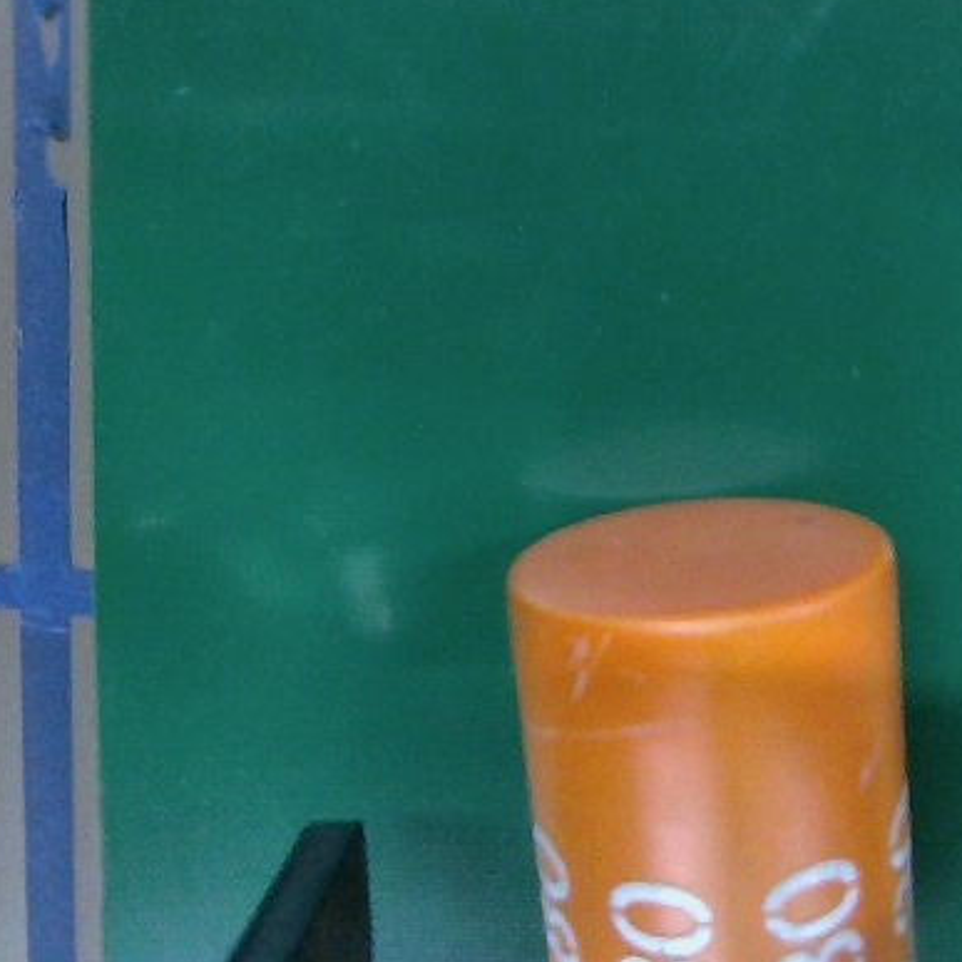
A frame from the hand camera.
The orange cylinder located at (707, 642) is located 52mm from the end effector's fingertips.
